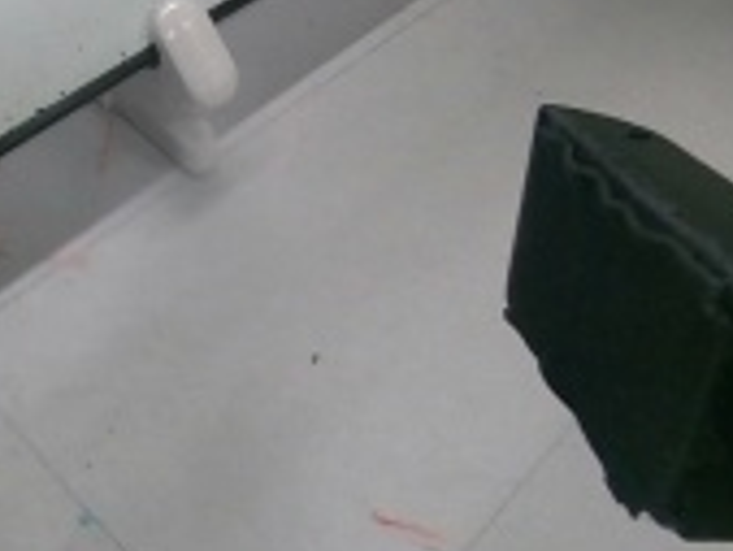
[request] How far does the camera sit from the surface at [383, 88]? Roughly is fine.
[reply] 23 centimeters.
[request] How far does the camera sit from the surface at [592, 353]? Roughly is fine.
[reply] 10 centimeters.
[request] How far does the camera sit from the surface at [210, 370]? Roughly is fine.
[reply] 18 centimeters.
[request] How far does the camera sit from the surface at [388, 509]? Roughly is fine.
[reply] 17 centimeters.
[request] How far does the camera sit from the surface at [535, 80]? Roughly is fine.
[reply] 25 centimeters.
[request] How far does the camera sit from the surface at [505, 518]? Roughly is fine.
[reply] 18 centimeters.
